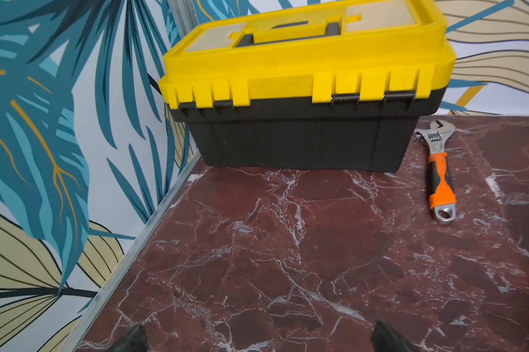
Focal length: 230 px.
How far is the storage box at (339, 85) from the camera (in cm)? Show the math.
Physical span ≈ 34.4 cm
Edges: (159, 85), (446, 85)
Span in pixels = 446 − 159 = 287 px
Depth = focal length × physical span ÷ span in pixels = 230 × 34.4 ÷ 287 = 27.6 cm
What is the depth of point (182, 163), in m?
0.529
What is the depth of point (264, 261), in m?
0.301
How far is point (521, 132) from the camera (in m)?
0.359
